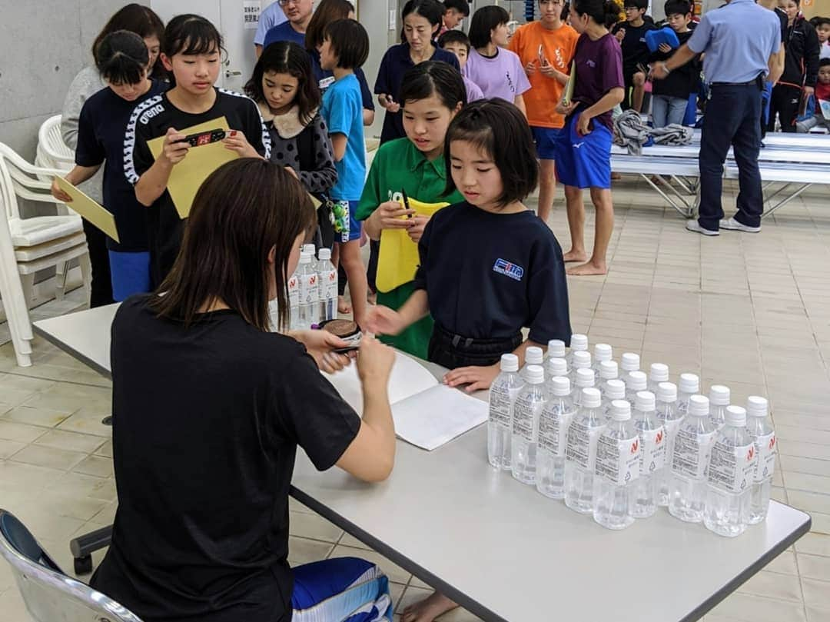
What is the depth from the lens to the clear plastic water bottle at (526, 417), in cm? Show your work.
Edges: (535, 365), (520, 481)
Real span across the line of sight ≈ 23.3 cm
Apparent span = √((535 − 520)² + (481 − 365)²) = 117 px
Focal length ≈ 860 px
Distance from the camera = focal length × real span / apparent span = 860 × 23.3 / 117 = 171.3 cm
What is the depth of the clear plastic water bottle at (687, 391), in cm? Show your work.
Edges: (685, 373), (685, 412)
Real span across the line of sight ≈ 7.6 cm
Apparent span = 412 − 373 = 39 px
Distance from the camera = focal length × real span / apparent span = 860 × 7.6 / 39 = 167.6 cm
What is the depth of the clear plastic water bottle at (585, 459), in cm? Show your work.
Edges: (592, 387), (576, 511)
Real span across the line of sight ≈ 23.1 cm
Apparent span = √((592 − 576)² + (511 − 387)²) = 125 px
Distance from the camera = focal length × real span / apparent span = 860 × 23.1 / 125 = 158.9 cm
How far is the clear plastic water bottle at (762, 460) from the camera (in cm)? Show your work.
Edges: (761, 396), (764, 519)
Real span across the line of sight ≈ 22.3 cm
Apparent span = √((764 − 761)² + (519 − 396)²) = 123 px
Distance from the camera = focal length × real span / apparent span = 860 × 22.3 / 123 = 155.9 cm
